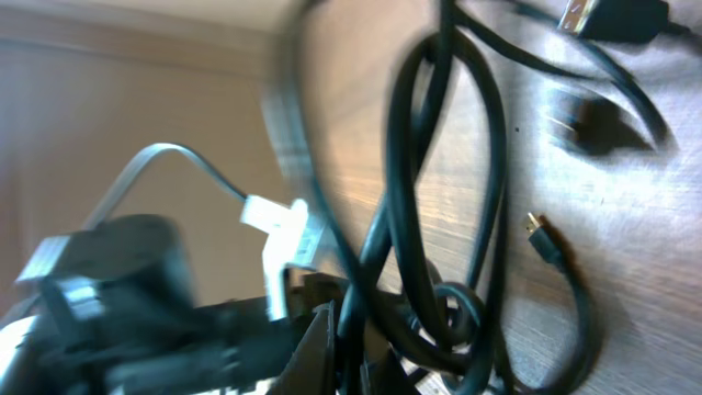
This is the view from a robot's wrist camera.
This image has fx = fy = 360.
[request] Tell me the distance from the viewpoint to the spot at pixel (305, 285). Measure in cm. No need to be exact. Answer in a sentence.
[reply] Seen from the camera, the spot at pixel (305, 285) lies at a depth of 25 centimeters.
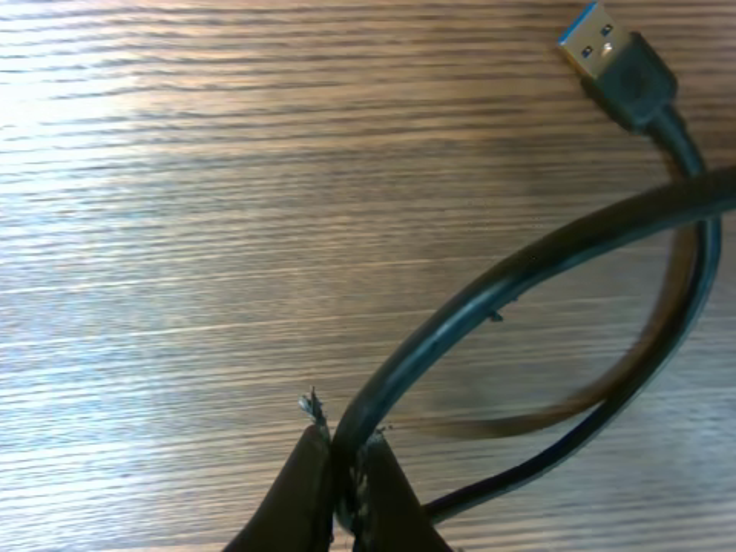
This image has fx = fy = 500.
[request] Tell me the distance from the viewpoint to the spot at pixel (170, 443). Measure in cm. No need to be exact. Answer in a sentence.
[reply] Seen from the camera, the spot at pixel (170, 443) lies at a depth of 14 centimeters.
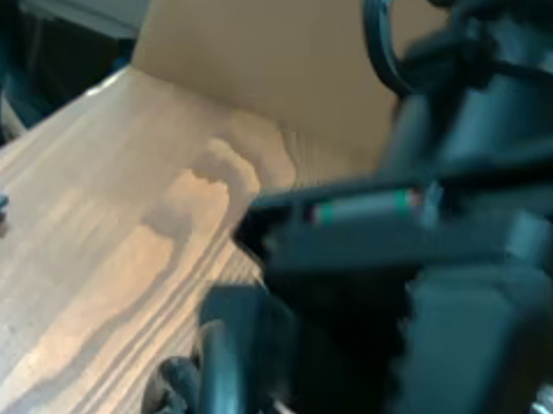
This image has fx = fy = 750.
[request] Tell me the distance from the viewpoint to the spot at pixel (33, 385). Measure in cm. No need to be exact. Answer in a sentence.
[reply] Seen from the camera, the spot at pixel (33, 385) lies at a depth of 42 centimeters.
